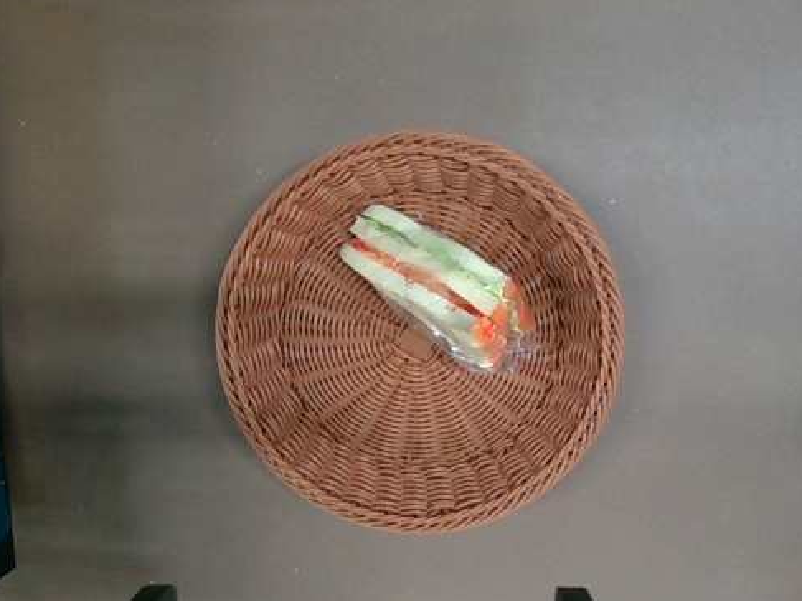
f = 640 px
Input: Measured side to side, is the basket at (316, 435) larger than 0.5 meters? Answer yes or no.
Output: No
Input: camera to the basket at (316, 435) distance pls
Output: 0.524 meters or so.
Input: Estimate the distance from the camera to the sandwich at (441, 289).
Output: Estimated at 0.393 meters.
